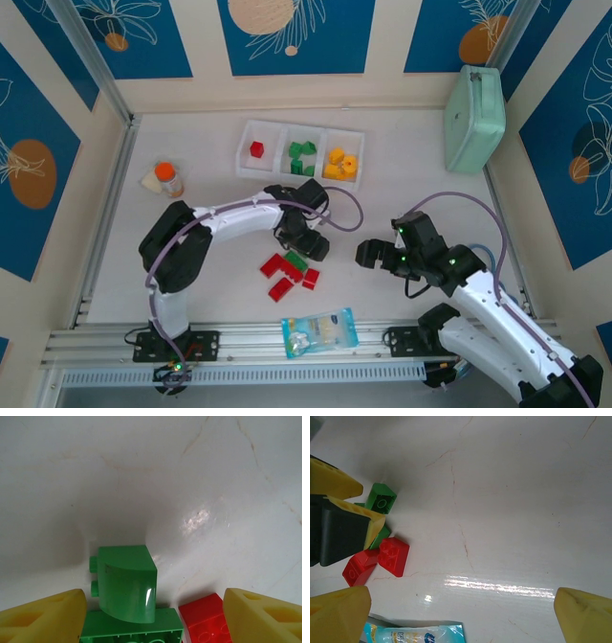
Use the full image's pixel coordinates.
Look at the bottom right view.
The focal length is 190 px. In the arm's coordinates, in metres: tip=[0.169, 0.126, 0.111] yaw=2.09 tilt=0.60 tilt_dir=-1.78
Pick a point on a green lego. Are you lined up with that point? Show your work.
Green lego: pixel (381, 499)
Spot straight below the gripper: (509, 556)
Gap right in the image ≈ -0.160 m
Gap up in the image ≈ 0.060 m
Image right, in the arm's axes = (cos(yaw), sin(yaw)) = (cos(2.09), sin(2.09)) = (-0.496, 0.868)
Image up, in the arm's axes = (-sin(yaw), cos(yaw)) = (-0.868, -0.496)
Move = gap right × image right + gap up × image up = -0.160 × (-0.496, 0.868) + 0.060 × (-0.868, -0.496) = (0.027, -0.169) m
Goal = tip + move = (0.169, 0.126) + (0.027, -0.169) = (0.196, -0.043) m
Distance to move = √(0.027² + (-0.169)²) = 0.171 m
Lined up (within 0.02 m)? 0.171 ≥ 0.02, so no
